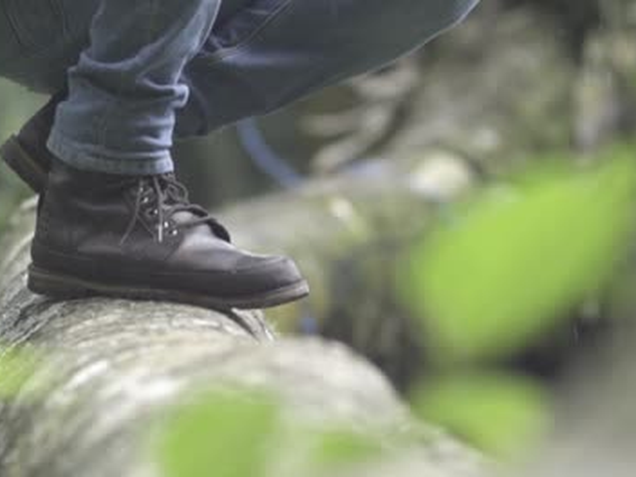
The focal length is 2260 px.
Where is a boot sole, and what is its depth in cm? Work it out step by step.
Location: (158, 295)
Endpoints: (28, 284), (306, 295)
Apparent size = √((306 - 28)² + (295 - 284)²) = 278 px
Physical size ≈ 29.2 cm
Distance from the camera = focal length · physical size / apparent size = 2260 · 29.2 / 278 = 237.4 cm
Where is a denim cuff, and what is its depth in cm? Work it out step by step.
Location: (105, 158)
Endpoints: (47, 147), (172, 170)
Apparent size = √((172 - 47)² + (170 - 147)²) = 127 px
Physical size ≈ 12.9 cm
Distance from the camera = focal length · physical size / apparent size = 2260 · 12.9 / 127 = 229.6 cm
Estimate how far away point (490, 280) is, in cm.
120.2
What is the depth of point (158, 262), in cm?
233.0
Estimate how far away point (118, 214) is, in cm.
232.2
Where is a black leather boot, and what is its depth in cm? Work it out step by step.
Location: (145, 244)
Endpoints: (40, 219), (308, 288)
Apparent size = √((308 - 40)² + (288 - 219)²) = 277 px
Physical size ≈ 28.6 cm
Distance from the camera = focal length · physical size / apparent size = 2260 · 28.6 / 277 = 233.3 cm
